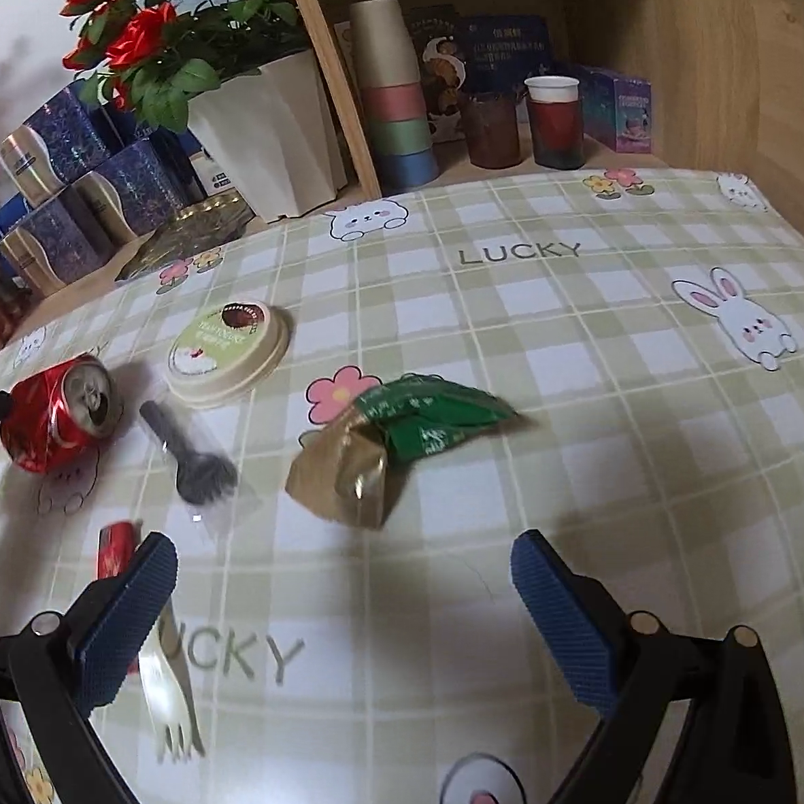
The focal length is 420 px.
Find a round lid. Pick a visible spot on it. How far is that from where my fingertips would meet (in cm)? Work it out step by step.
Where the fingertips would meet: pixel (349, 535), depth ~ 12.9 cm
Round lid: pixel (233, 345), depth ~ 24.9 cm
Ahead = object depth - fingertip depth = 24.9 - 12.9 = 12.0 cm
Right of the fingertips ~ -7.0 cm
Down from the fingertips ~ -8.3 cm
Total distance = sqrt(ahead**2 + right**2 + down**2) = sqrt(12.0**2 + (-7.0)**2 + (-8.3)**2) = 16.2 cm
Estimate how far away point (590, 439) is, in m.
0.17
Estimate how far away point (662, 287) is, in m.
0.21
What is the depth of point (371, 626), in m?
0.15
